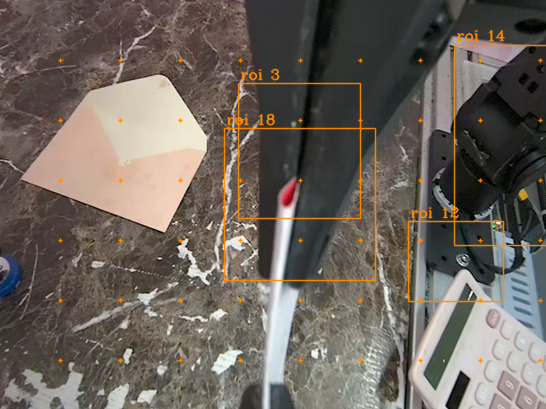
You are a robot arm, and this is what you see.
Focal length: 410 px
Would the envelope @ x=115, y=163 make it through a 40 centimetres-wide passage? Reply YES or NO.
YES.
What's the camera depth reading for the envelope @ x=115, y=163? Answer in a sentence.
The distance between the camera and the envelope @ x=115, y=163 comes out to 45.0 centimetres.
